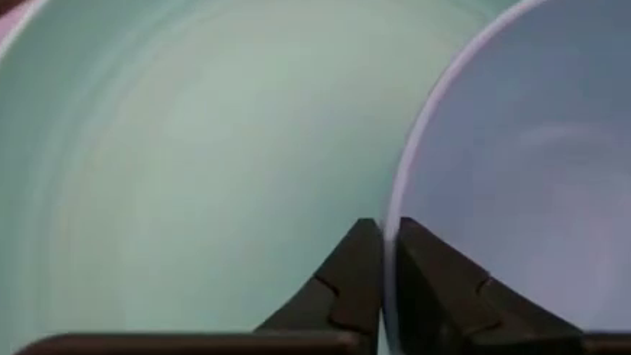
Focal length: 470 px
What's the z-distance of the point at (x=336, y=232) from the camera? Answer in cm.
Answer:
About 16.6 cm from the camera.
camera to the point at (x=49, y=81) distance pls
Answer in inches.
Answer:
Maybe 5.4 in.
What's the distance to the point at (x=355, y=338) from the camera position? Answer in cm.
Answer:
Estimated at 3.6 cm.
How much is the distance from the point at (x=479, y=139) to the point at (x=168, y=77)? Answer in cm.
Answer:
10.4 cm or so.
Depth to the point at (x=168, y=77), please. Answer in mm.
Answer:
The point at (x=168, y=77) sits about 160 mm away.
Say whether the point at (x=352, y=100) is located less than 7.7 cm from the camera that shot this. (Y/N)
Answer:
N
